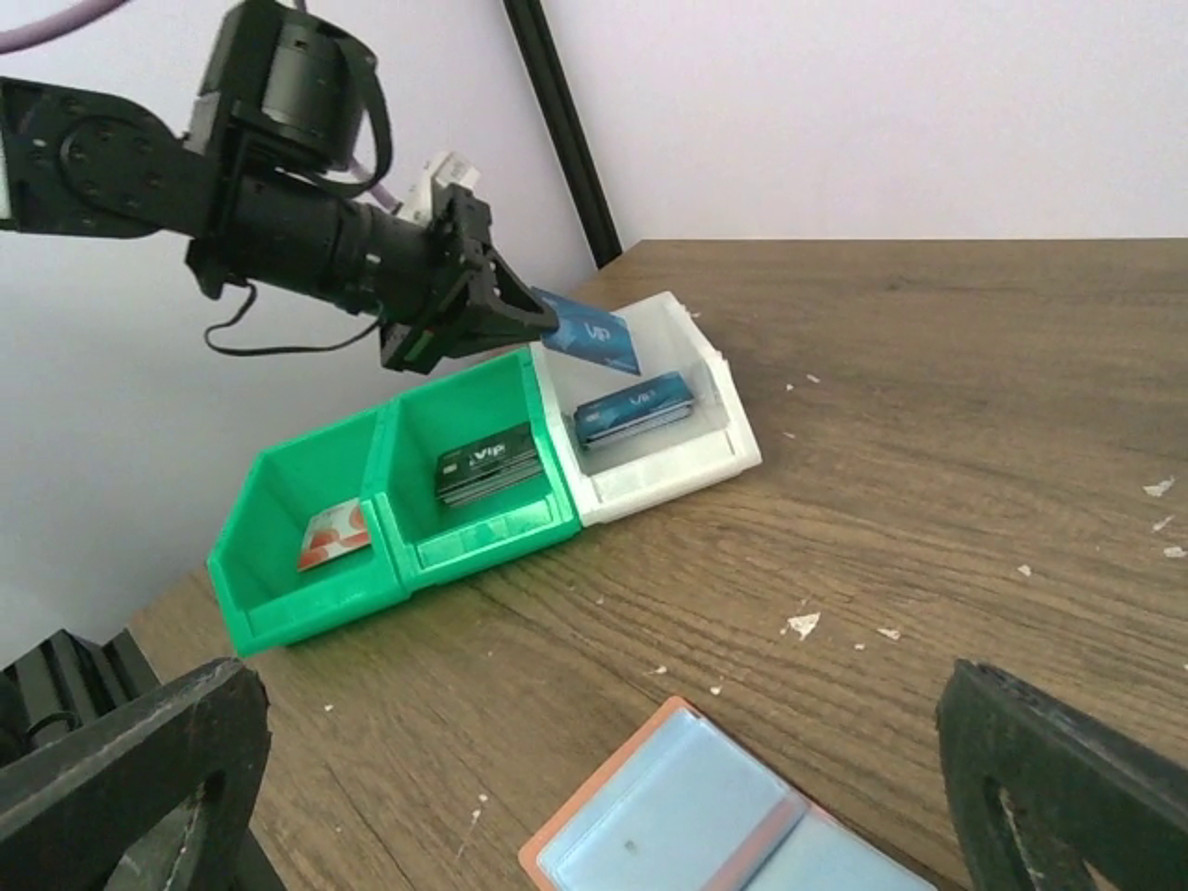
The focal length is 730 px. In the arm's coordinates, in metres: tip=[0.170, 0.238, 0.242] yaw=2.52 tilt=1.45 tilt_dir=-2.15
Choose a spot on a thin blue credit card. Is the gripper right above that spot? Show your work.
Thin blue credit card: pixel (591, 335)
Where the gripper would land: below the picture
Error right in the picture: about -0.045 m
Error up in the picture: about 0.398 m
Picture right, in the arm's axes = (cos(yaw), sin(yaw)) = (cos(2.52), sin(2.52)) = (-0.813, 0.582)
Picture up, in the arm's axes = (-sin(yaw), cos(yaw)) = (-0.582, -0.813)
Move = error right * picture right + error up * picture up = -0.045 * (-0.813, 0.582) + 0.398 * (-0.582, -0.813) = (-0.195, -0.350) m
Goal = tip + move = (0.170, 0.238) + (-0.195, -0.350) = (-0.025, -0.112) m
Distance to move = sqrt((-0.195)^2 + (-0.350)^2) = 0.401 m
Lined up (within 0.02 m)? 0.401 >= 0.02, so no
